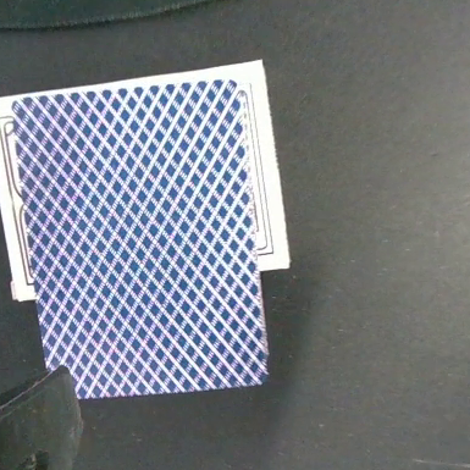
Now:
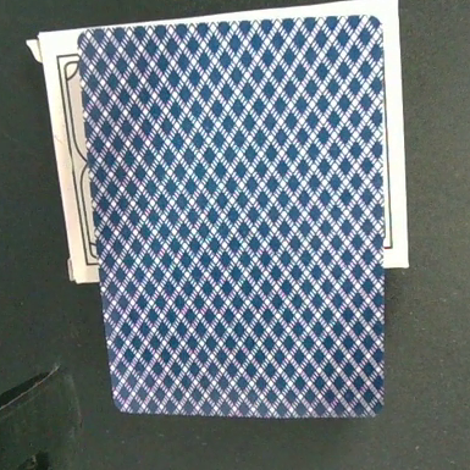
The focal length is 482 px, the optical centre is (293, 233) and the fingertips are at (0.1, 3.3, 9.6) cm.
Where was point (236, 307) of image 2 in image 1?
[145, 303]
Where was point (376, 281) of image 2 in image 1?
[251, 275]
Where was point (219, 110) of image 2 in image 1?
[122, 153]
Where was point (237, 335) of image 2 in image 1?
[147, 326]
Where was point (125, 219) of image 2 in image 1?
[53, 240]
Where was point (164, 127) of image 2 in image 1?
[81, 168]
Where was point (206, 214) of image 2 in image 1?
[117, 232]
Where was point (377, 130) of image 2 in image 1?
[241, 160]
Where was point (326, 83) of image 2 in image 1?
[201, 129]
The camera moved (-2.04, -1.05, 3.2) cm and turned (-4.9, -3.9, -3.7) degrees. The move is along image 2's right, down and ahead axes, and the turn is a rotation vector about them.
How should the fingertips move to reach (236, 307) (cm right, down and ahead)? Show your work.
In image 1: (145, 303)
Lens distortion: small
Corrected for the turn = (145, 303) rotated by (4.9, 3.9, 3.7) degrees = (178, 252)
Shift in x = 178 - 236 = -58 px
Pixels from centre = 178 - 293 = -115 px
Depth = (focal length * move right - pixels from centre * move ahead) / shift = (482 * (-2.04) - (-115) * 3.2) / (-58) = (-983.28 - (-368)) / (-58) = -615.28 / (-58) = 10.6 cm
Right of the camera = (x - centre x) * depth / focal length = (236 - 293) * 10.6 / 482 = -1.3 cm
Down from the camera = (y - centre y) * depth / focal length = (307 - 233) * 10.6 / 482 = 1.6 cm
Offset = (right, down, depth) - fingertips = (-1.3, 1.6, 10.6) - (0.1, 3.3, 9.6) = (-1.4, -1.7, 1.0) cm
Is that point where the fingertips would close? no
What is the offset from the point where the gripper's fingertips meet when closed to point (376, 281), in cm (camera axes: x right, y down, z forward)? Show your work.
In image 1: (251, 275)
Lens distortion: small
Corrected for the turn = (251, 275) rotated by (4.9, 3.9, 3.7) degrees = (283, 232)
Shift in x = 283 - 376 = -93 px
Pixels from centre = 283 - 293 = -10 px
Depth = (focal length * move right - pixels from centre * move ahead) / shift = (482 * (-2.04) - (-10) * 3.2) / (-93) = (-983.28 - (-32)) / (-93) = -951.28 / (-93) = 10.2 cm
Right of the camera = (x - centre x) * depth / focal length = (376 - 293) * 10.2 / 482 = 1.8 cm
Down from the camera = (y - centre y) * depth / focal length = (281 - 233) * 10.2 / 482 = 1.0 cm
Offset = (right, down, depth) - fingertips = (1.8, 1.0, 10.2) - (0.1, 3.3, 9.6) = (1.7, -2.3, 0.6) cm
Is that point where the fingertips would close? no
